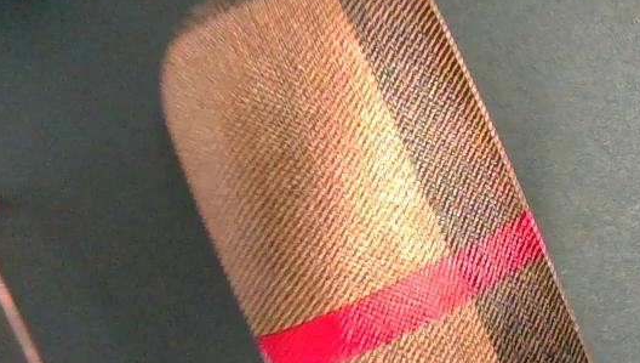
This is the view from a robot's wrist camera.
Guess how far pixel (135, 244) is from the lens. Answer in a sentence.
From the lens, pixel (135, 244) is about 152mm away.
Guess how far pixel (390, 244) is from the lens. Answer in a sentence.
From the lens, pixel (390, 244) is about 92mm away.
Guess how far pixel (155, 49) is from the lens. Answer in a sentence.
From the lens, pixel (155, 49) is about 143mm away.
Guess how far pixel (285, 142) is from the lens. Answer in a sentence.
From the lens, pixel (285, 142) is about 94mm away.
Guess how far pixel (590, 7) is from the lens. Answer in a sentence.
From the lens, pixel (590, 7) is about 116mm away.
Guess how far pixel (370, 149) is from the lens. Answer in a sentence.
From the lens, pixel (370, 149) is about 92mm away.
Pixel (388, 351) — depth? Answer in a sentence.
The camera depth at pixel (388, 351) is 93mm.
